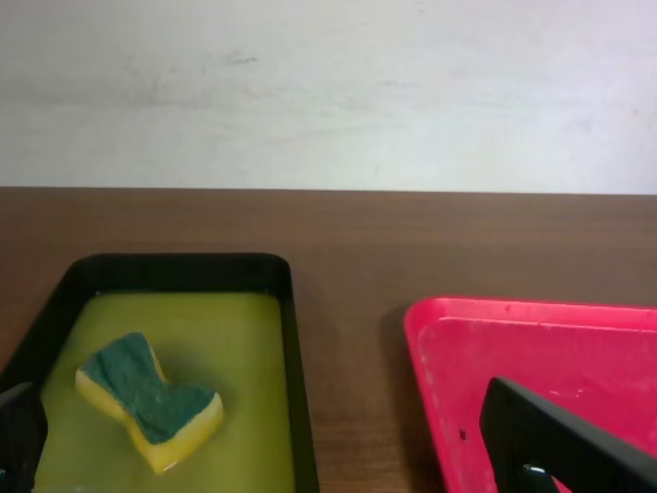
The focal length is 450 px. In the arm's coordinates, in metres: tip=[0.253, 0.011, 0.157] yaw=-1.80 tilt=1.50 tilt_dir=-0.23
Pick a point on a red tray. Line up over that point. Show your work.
Red tray: at (608, 360)
Spot straight below the gripper: below the picture
Gap right in the picture ≈ 0.267 m
Gap up in the picture ≈ 0.186 m
Picture right, in the arm's axes = (cos(yaw), sin(yaw)) = (cos(-1.80), sin(-1.80)) = (-0.227, -0.974)
Picture up, in the arm's axes = (-sin(yaw), cos(yaw)) = (0.974, -0.227)
Move = gap right × picture right + gap up × picture up = 0.267 × (-0.227, -0.974) + 0.186 × (0.974, -0.227) = (0.121, -0.302) m
New position = tip + move = (0.253, 0.011) + (0.121, -0.302) = (0.374, -0.291) m
Length of the move = √(0.121² + (-0.302)²) = 0.325 m
Lined up before the move (within 0.02 m)? 0.325 ≥ 0.02, so no
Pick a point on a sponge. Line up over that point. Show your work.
Sponge: at (170, 415)
Spot straight below the gripper: below the picture
Gap right in the picture ≈ -0.055 m
Gap up in the picture ≈ 0.111 m
Picture right, in the arm's axes = (cos(yaw), sin(yaw)) = (cos(-1.80), sin(-1.80)) = (-0.227, -0.974)
Picture up, in the arm's axes = (-sin(yaw), cos(yaw)) = (0.974, -0.227)
Move = gap right × picture right + gap up × picture up = -0.055 × (-0.227, -0.974) + 0.111 × (0.974, -0.227) = (0.121, 0.028) m
New position = tip + move = (0.253, 0.011) + (0.121, 0.028) = (0.374, 0.039) m
Length of the move = √(0.121² + 0.028²) = 0.124 m
Lined up before the move (within 0.02 m)? 0.124 ≥ 0.02, so no
